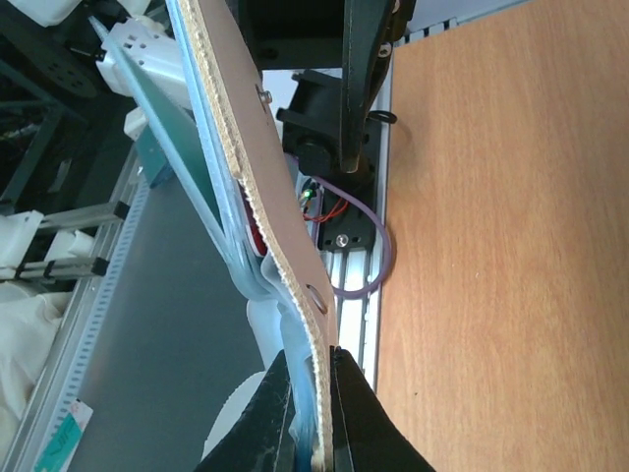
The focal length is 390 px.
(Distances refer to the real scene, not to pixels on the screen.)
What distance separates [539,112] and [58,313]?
806 millimetres

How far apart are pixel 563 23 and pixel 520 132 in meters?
0.16

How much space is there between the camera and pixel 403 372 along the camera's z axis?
367mm

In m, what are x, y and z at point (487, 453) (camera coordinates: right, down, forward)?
(0.142, 0.177, 0.307)

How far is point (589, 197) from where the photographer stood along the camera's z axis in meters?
0.35

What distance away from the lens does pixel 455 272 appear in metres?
0.38

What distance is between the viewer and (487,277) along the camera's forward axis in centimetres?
36.6

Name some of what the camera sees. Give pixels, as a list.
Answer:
- red card [254, 231]

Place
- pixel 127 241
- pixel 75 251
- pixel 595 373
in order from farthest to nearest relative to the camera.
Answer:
pixel 75 251 > pixel 127 241 > pixel 595 373

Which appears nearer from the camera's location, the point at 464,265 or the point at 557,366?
the point at 557,366

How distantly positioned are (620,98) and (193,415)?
57.4 cm

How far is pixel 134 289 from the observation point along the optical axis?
0.62 metres

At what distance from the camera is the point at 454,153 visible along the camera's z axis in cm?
44.4

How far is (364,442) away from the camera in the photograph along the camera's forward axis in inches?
2.15

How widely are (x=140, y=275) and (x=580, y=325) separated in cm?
59.2

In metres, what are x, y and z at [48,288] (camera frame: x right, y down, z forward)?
(-0.523, 0.110, 0.761)

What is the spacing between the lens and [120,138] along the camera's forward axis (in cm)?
294.9

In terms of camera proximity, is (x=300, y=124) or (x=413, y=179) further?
(x=413, y=179)
